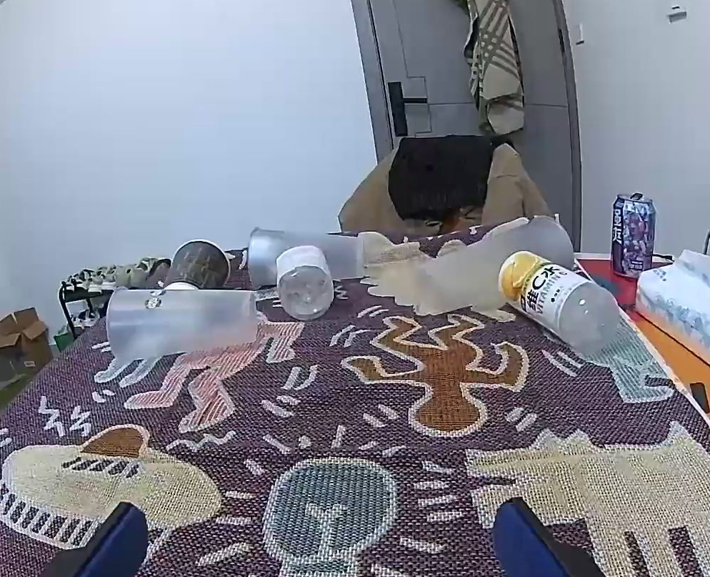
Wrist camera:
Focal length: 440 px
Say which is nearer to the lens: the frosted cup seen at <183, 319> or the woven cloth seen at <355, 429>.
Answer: The frosted cup seen at <183, 319> and the woven cloth seen at <355, 429> differ in depth, and the closer of them is the woven cloth.
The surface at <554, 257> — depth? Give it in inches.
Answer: Looking through the camera, the surface at <554, 257> is about 18.7 in away.
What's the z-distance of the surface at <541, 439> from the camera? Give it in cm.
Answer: Seen from the camera, the surface at <541, 439> lies at a depth of 26.9 cm.
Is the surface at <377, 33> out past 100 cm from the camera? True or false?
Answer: True
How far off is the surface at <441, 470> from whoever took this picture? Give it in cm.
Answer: Relative to the camera, the surface at <441, 470> sits at a depth of 25.6 cm.
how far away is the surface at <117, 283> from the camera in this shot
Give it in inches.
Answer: The surface at <117, 283> lies at roughly 74.1 in from the camera.
